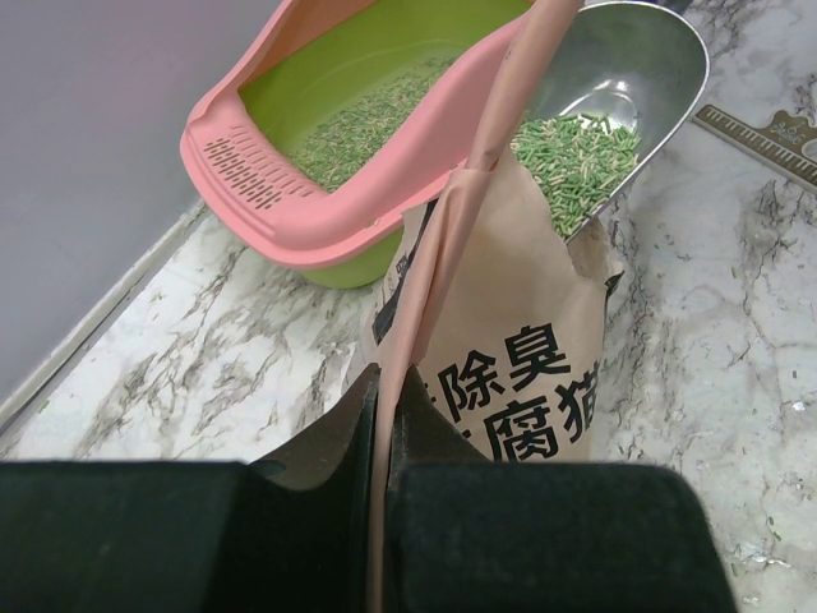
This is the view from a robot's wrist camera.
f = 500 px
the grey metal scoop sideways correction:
4.6 in to the right
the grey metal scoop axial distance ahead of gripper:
6.6 in
